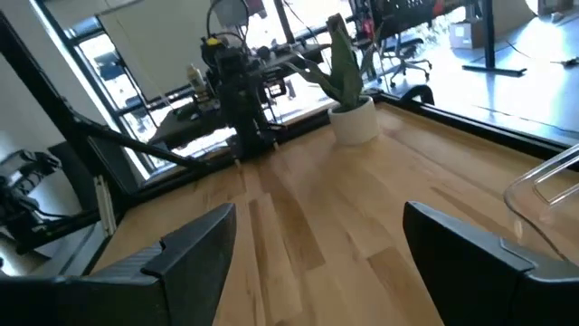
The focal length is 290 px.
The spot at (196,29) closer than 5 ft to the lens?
Nope.
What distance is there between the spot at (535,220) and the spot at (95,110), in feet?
12.9
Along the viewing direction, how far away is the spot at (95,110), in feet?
10.7
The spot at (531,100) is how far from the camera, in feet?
7.5
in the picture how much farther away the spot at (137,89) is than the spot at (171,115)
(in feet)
5.5
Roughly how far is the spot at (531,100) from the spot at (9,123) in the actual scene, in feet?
14.5
